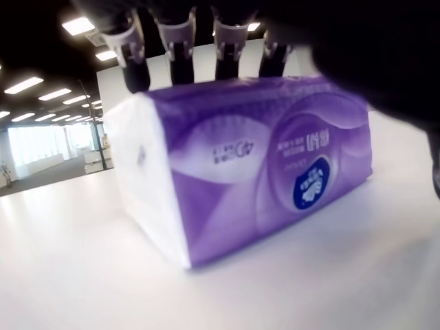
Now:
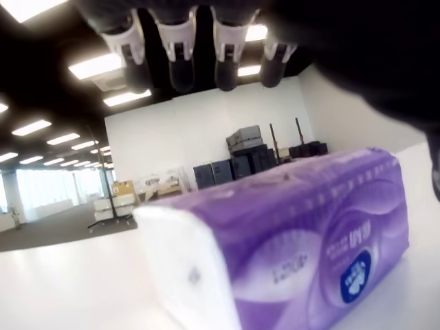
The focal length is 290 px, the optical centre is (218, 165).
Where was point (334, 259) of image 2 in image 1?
[288, 157]
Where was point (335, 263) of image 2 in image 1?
[288, 161]
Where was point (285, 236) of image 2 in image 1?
[228, 118]
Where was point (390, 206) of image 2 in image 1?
[351, 124]
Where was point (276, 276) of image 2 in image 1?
[217, 156]
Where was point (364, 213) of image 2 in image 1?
[321, 120]
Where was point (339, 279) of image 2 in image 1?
[295, 181]
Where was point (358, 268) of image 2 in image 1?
[315, 175]
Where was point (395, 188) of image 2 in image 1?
[359, 109]
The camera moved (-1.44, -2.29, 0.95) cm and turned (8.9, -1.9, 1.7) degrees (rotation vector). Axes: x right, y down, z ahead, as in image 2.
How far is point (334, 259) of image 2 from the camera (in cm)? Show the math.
In image 1: (288, 157)
Lens distortion: too large to triangulate
Estimated depth ~ 9.8 cm
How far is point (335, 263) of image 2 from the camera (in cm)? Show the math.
In image 1: (288, 161)
Lens distortion: too large to triangulate
Estimated depth ~ 9.8 cm
